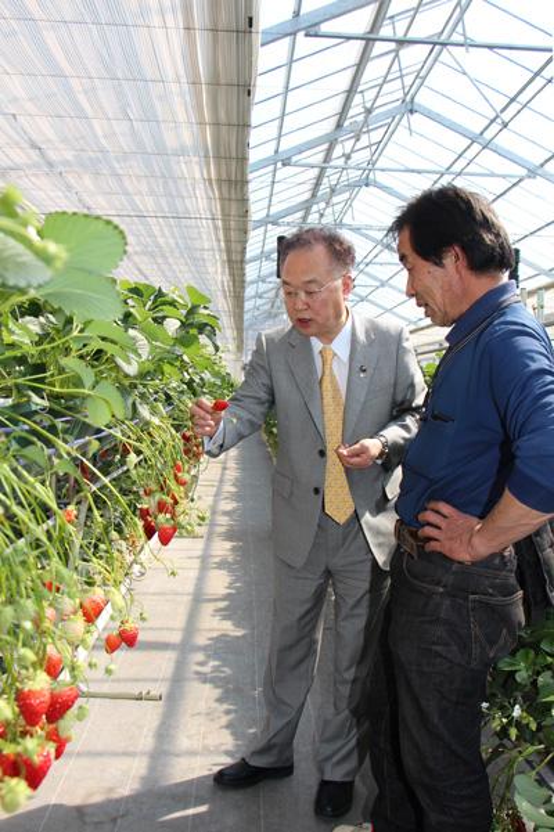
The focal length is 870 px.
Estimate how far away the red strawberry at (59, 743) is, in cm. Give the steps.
Edge pixels: (49, 727), (61, 757)
Physical size ≈ 3.8 cm
Size in pixels = √((61 − 49)² + (757 − 727)²) = 32 px
Depth = focal length × physical size / size in pixels = 870 × 3.8 / 32 = 103.3 cm
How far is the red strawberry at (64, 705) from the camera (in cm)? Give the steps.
Edge pixels: (64, 687), (55, 723)
Physical size ≈ 4.5 cm
Size in pixels = √((64 − 55)² + (723 − 687)²) = 37 px
Depth = focal length × physical size / size in pixels = 870 × 4.5 / 37 = 105.8 cm
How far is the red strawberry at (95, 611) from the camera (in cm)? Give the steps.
Edge pixels: (93, 595), (93, 623)
Physical size ≈ 3.9 cm
Size in pixels = 623 − 595 = 28 px
Depth = focal length × physical size / size in pixels = 870 × 3.9 / 28 = 121.2 cm
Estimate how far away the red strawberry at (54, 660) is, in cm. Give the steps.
Edge pixels: (53, 646), (53, 679)
Physical size ≈ 4.1 cm
Size in pixels = 679 − 646 = 33 px
Depth = focal length × physical size / size in pixels = 870 × 4.1 / 33 = 108.1 cm
